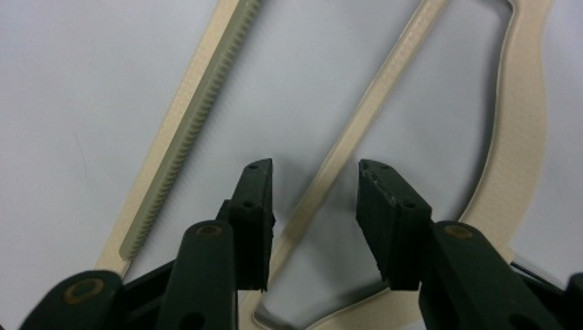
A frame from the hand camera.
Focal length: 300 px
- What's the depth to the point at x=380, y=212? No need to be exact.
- 8 centimetres
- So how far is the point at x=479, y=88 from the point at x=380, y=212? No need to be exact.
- 6 centimetres
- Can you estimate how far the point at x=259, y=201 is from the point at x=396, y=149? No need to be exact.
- 6 centimetres
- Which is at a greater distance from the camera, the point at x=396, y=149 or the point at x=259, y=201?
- The point at x=396, y=149
